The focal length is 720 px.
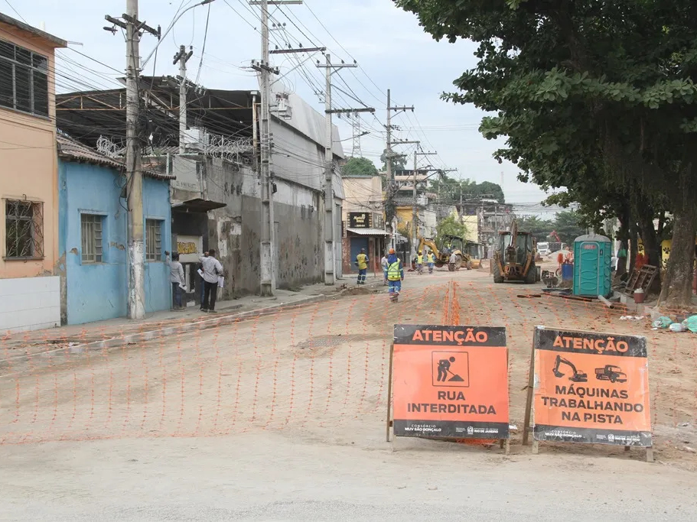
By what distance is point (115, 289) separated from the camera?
19861 mm

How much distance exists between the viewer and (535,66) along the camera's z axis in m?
18.6

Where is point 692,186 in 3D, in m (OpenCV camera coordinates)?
(8.88, -1.94, 18.53)

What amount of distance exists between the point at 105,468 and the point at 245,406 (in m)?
2.83

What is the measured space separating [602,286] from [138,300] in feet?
52.1

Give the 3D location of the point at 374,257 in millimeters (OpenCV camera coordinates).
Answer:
(1941, -228, 53762)

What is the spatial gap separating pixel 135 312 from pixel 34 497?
45.8ft

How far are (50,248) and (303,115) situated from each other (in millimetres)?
21183

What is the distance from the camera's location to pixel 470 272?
2168 inches

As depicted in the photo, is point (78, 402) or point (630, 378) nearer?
point (630, 378)

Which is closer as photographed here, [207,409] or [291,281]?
[207,409]

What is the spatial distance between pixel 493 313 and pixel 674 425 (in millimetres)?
10225

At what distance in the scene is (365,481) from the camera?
235 inches

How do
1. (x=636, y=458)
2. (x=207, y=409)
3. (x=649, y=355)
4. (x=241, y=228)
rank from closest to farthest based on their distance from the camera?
1. (x=636, y=458)
2. (x=207, y=409)
3. (x=649, y=355)
4. (x=241, y=228)

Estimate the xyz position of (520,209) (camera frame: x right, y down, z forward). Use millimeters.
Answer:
(16602, -4943, 69365)

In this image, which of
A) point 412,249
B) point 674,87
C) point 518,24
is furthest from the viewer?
point 412,249

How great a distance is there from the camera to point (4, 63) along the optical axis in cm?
1641

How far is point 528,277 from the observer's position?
119 ft

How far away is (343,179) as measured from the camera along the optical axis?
206 feet

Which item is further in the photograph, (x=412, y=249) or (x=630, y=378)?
(x=412, y=249)

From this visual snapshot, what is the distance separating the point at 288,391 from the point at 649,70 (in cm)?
1163

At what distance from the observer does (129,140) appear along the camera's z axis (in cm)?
1896

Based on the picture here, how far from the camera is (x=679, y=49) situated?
1701 cm
